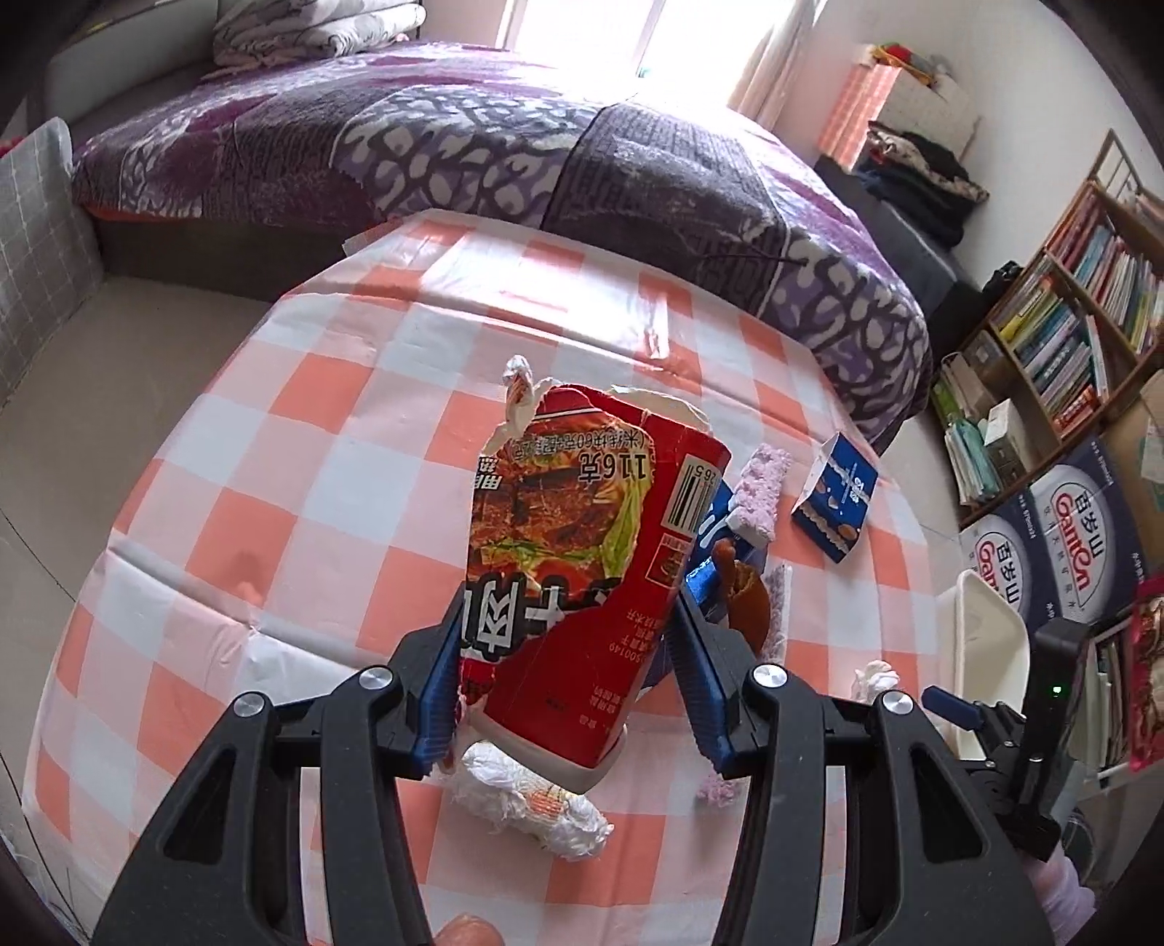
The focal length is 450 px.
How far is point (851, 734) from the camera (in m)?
0.060
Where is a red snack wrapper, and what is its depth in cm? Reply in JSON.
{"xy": [591, 503], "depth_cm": 8.9}
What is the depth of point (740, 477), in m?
0.298
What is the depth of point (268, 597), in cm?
18.2
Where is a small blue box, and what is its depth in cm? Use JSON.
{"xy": [830, 510], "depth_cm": 28.7}
